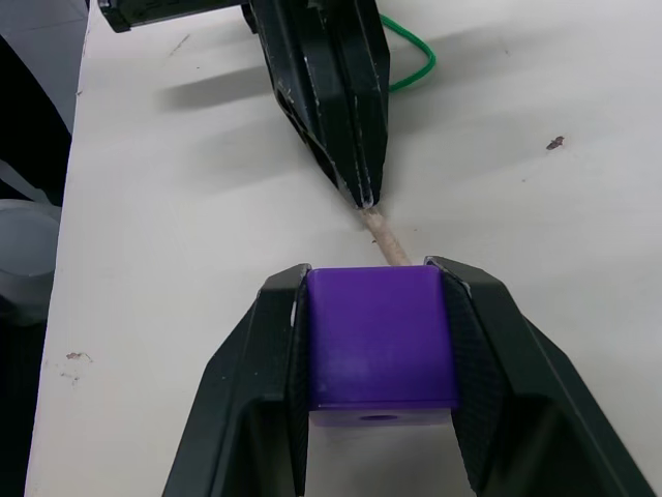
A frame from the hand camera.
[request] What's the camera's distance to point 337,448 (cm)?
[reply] 9.1
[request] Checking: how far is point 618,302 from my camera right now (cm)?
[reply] 10.3
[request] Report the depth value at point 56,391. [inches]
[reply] 4.1
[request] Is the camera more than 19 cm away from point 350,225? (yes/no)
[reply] No.
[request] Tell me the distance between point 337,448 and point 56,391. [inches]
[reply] 3.0
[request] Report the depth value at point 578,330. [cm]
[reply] 10.0
